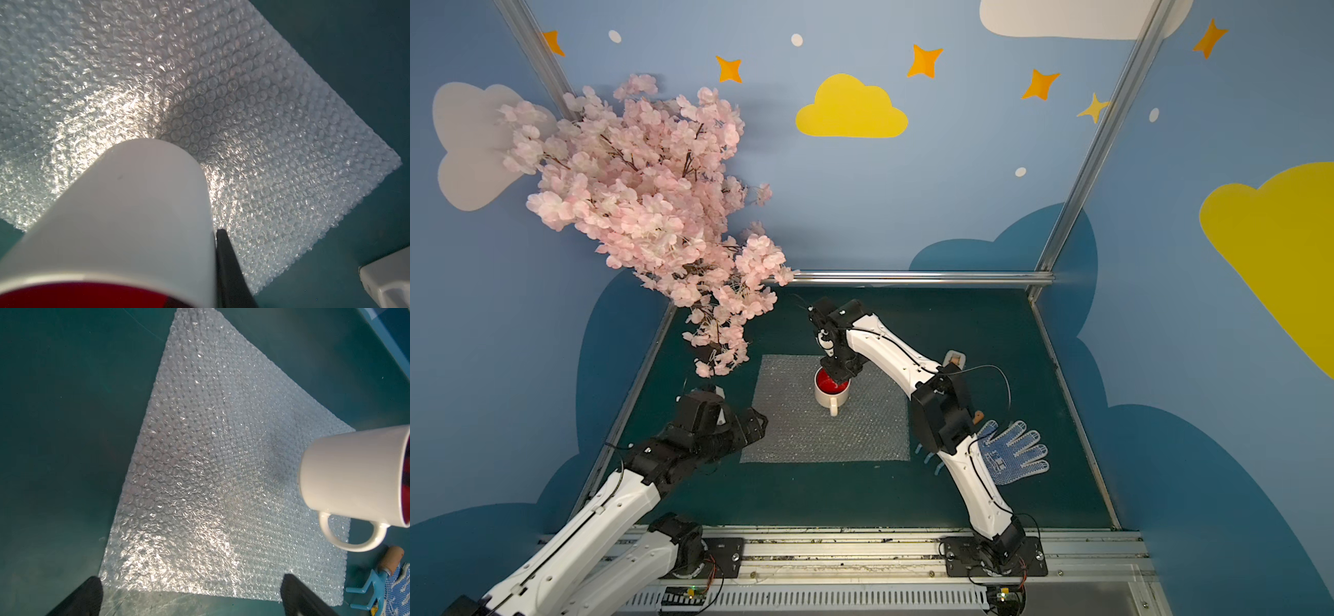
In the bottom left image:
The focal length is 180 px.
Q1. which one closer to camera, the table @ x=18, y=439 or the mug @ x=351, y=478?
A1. table

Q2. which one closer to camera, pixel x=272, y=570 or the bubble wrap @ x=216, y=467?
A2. bubble wrap @ x=216, y=467

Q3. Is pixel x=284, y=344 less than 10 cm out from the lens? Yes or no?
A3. no

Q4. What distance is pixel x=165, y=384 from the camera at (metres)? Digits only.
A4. 0.190

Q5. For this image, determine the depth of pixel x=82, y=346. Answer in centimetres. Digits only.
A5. 15.6

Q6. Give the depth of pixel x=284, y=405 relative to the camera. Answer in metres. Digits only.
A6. 0.277

